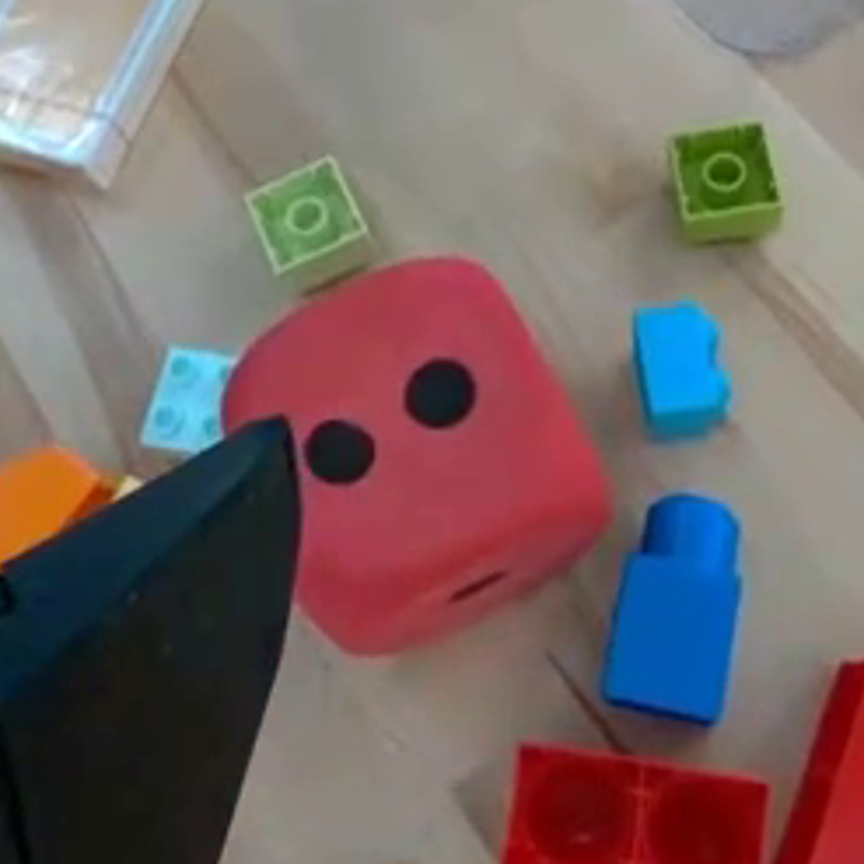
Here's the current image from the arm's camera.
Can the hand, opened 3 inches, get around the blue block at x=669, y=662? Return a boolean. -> true
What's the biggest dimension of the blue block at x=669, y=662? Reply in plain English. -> It's 2.3 inches long.
